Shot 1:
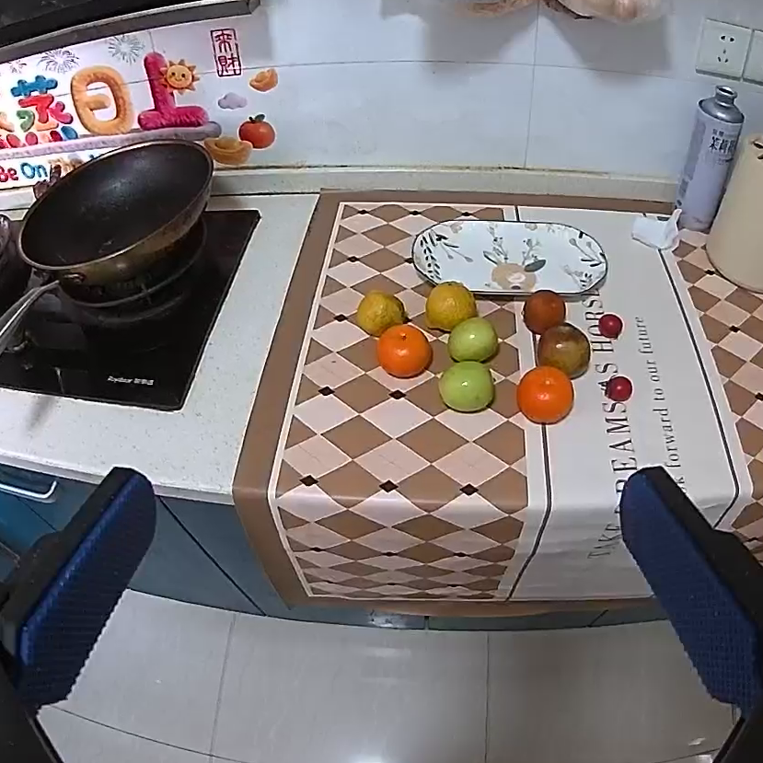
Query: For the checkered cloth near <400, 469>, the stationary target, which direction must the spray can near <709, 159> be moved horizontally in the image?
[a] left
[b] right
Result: a
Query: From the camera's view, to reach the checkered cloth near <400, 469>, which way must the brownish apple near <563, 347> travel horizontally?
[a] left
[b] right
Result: a
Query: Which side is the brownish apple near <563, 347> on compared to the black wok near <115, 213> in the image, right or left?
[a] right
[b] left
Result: a
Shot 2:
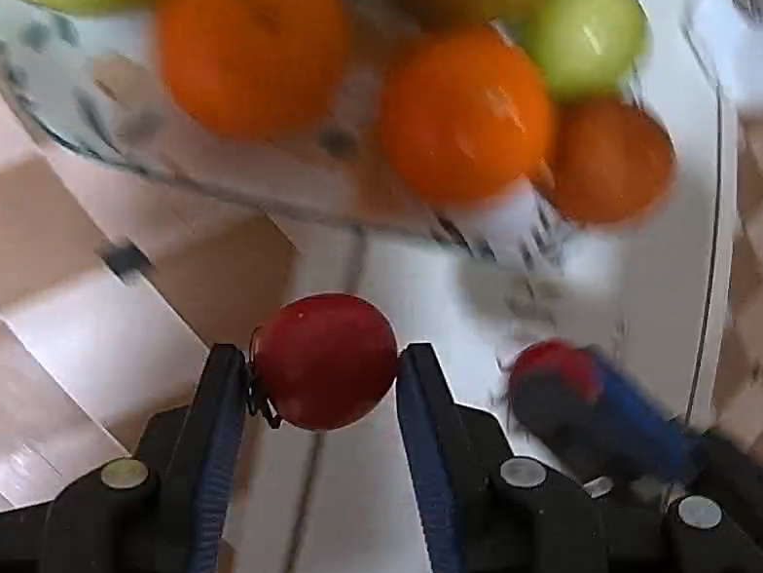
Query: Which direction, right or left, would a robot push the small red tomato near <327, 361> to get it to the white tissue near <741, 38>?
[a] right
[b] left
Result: a
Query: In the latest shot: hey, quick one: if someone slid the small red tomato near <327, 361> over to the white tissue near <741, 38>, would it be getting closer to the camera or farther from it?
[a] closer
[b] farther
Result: b
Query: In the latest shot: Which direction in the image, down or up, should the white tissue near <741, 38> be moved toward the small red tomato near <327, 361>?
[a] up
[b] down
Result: b
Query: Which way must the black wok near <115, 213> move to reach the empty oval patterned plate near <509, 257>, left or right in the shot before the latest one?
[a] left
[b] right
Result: b
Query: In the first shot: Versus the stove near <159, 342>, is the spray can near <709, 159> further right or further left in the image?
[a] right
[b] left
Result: a
